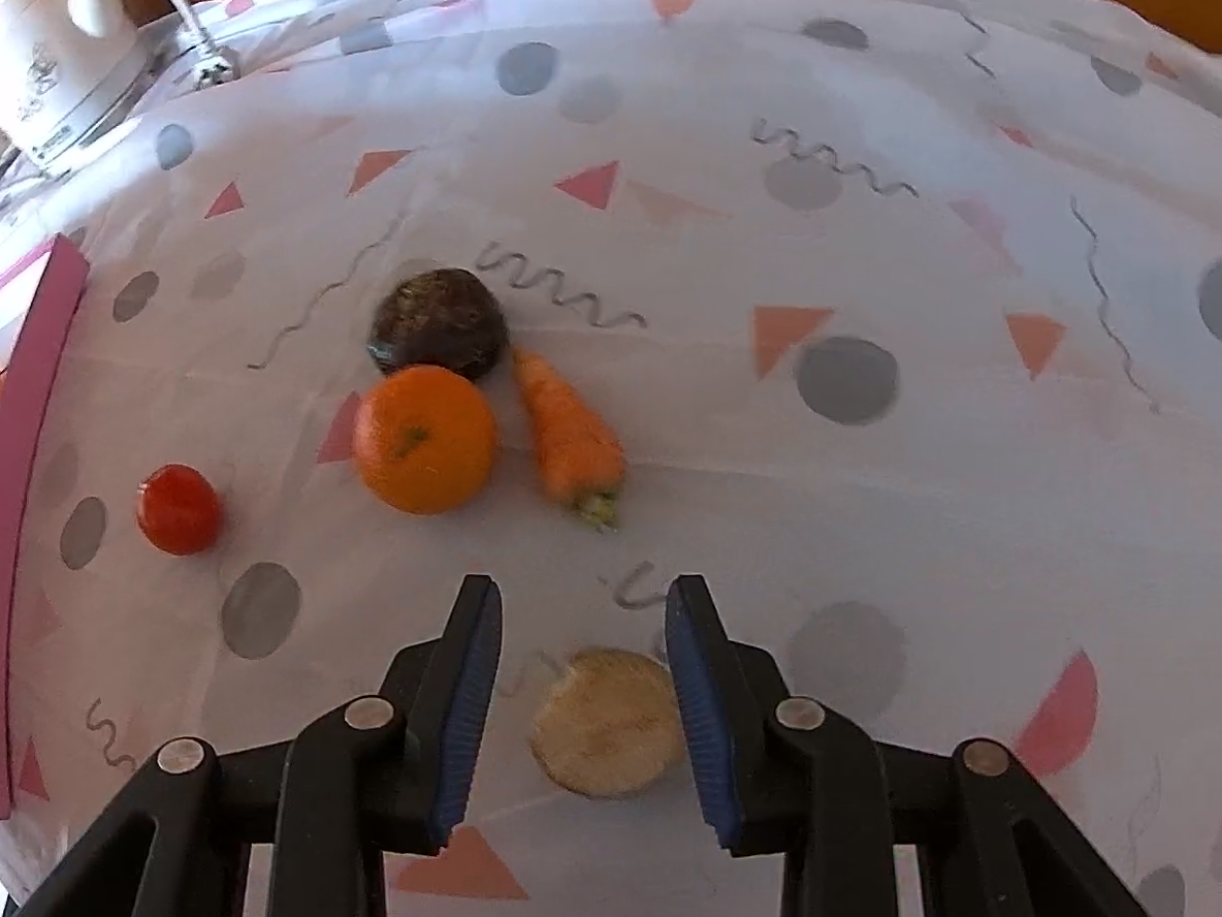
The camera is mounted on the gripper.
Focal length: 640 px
Find the small orange carrot in the image. Is the white kettle to the right or left of it?
Answer: left
Getting the large round orange at (426,432) to the red fruit at (180,511) means moving it which way on screen, right or left?
Answer: left
Judging by the image, which way, down or up, should the white kettle go to reach the dark round fruit at (443,320)?
Answer: down
what move in the camera's directions, left/right, up/down and forward/back, gets the dark round fruit at (443,320) to where the small orange carrot at (581,454) is? (Unit: cm) Roughly is fine.
Answer: right 4 / down 4 / back 2
The small orange carrot doesn't move, so does the white kettle have to travel farther from the camera or closer to the camera to get to it?
Answer: closer
With respect to the large round orange at (426,432), where is the white kettle in depth from the camera: closer or farther?
Answer: farther
Compared to the red fruit at (180,511), which way vertically is the white kettle in the image, down or up?
Answer: up
